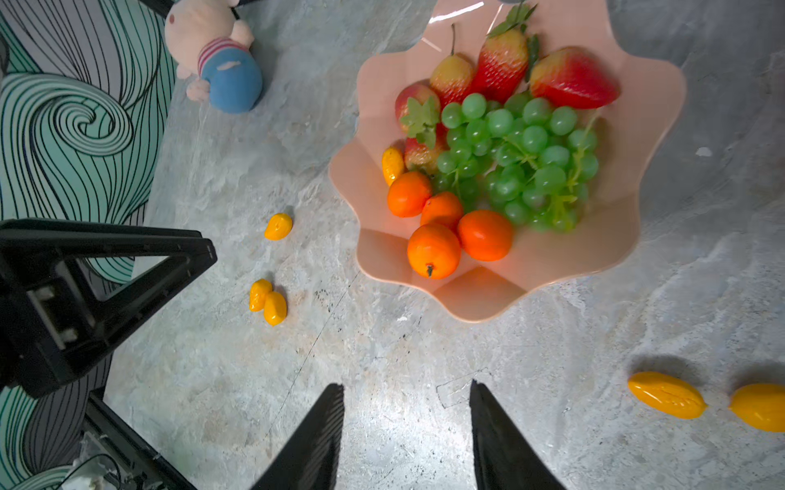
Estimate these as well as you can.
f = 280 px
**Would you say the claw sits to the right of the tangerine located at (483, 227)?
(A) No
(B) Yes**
(A)

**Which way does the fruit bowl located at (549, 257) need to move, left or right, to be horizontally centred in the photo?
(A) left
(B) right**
(A)

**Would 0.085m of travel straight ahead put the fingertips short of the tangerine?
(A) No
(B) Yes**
(B)

